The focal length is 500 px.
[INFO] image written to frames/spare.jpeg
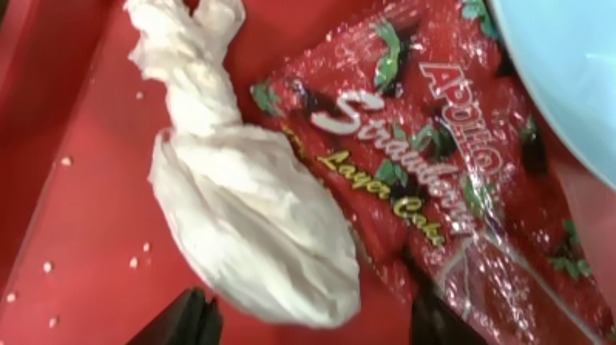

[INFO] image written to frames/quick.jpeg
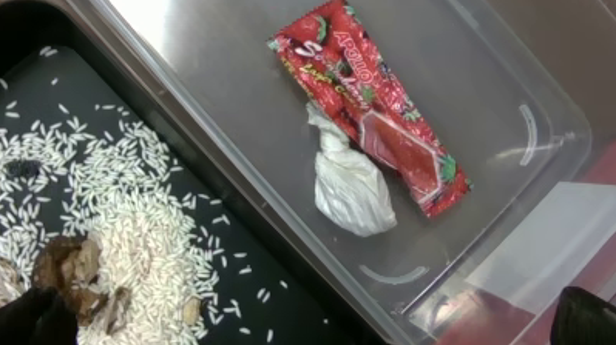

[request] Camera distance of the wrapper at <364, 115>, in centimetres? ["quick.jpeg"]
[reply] Measured from the camera, the wrapper at <364, 115> is 27.3 centimetres away.
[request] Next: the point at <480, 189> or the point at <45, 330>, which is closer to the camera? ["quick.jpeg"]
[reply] From the camera's viewpoint, the closer of the point at <480, 189> and the point at <45, 330> is the point at <45, 330>.
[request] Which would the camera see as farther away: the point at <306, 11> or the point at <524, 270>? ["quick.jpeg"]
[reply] From the camera's viewpoint, the farther of the point at <306, 11> and the point at <524, 270> is the point at <306, 11>.
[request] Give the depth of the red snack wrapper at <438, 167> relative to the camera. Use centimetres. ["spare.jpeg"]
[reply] The red snack wrapper at <438, 167> lies at roughly 12.7 centimetres from the camera.
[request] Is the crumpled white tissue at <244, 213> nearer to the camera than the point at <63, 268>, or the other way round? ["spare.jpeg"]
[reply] Measured from the camera, the closer of the point at <63, 268> and the crumpled white tissue at <244, 213> is the crumpled white tissue at <244, 213>.
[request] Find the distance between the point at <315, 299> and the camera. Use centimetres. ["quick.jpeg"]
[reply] The point at <315, 299> lies at roughly 28.5 centimetres from the camera.
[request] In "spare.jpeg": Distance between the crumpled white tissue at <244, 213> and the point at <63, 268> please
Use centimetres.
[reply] The crumpled white tissue at <244, 213> and the point at <63, 268> sit about 5.7 centimetres from each other.
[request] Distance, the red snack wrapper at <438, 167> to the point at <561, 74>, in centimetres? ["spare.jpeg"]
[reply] From the red snack wrapper at <438, 167> to the point at <561, 74> it is 3.8 centimetres.
